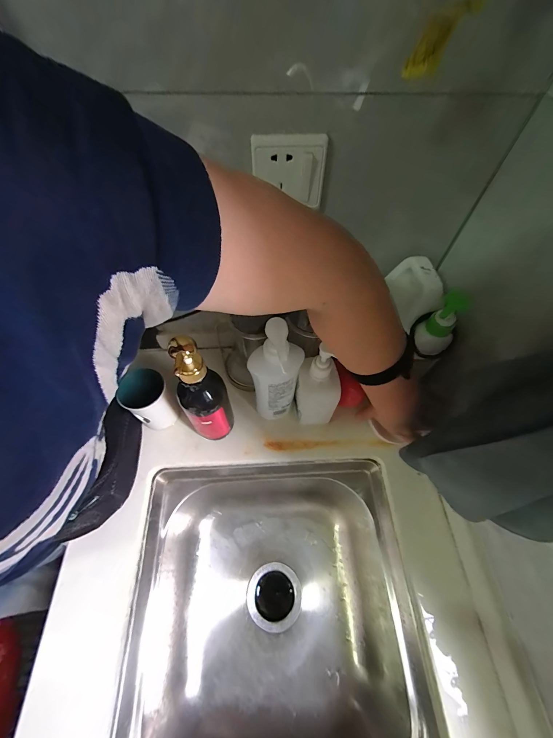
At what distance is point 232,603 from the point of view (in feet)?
1.86

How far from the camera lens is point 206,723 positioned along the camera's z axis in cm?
46.3

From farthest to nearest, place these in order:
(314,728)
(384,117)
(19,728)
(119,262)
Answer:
(314,728)
(19,728)
(384,117)
(119,262)

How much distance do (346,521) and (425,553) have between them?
0.585ft

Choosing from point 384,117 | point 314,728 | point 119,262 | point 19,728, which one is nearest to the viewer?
point 119,262

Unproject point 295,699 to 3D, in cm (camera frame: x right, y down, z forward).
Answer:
(3.4, 57.0, 49.6)

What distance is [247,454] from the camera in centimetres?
50.1

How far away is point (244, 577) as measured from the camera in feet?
1.91

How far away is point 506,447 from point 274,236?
0.838 feet

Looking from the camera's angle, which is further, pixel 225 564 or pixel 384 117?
pixel 225 564

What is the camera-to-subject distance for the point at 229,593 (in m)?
0.57

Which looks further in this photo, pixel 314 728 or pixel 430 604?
pixel 314 728

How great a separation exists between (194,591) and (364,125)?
2.559ft

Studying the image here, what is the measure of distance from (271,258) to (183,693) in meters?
0.68

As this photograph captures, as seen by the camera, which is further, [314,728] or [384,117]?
[314,728]

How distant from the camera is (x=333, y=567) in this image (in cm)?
59.5

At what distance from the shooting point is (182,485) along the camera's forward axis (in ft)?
1.72

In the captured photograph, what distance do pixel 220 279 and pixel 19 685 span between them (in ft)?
3.08

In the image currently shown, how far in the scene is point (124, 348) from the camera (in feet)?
0.68

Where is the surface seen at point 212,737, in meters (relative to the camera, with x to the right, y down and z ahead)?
(-0.099, 0.566, 0.441)

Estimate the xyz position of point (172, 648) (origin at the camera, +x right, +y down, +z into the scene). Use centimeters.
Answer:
(-17.2, 46.4, 47.8)

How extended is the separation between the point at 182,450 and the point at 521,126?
62.9 cm

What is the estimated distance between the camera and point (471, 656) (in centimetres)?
36.6
